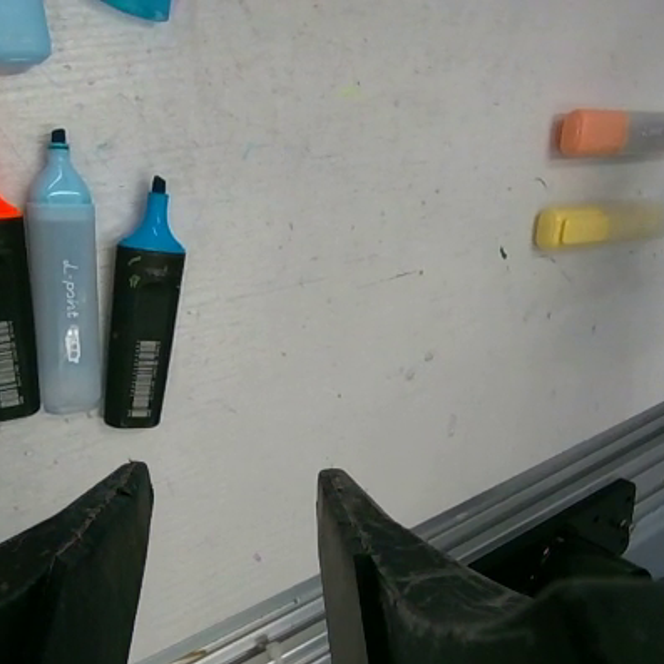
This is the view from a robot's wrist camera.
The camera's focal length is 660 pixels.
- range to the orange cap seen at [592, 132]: 0.35 metres
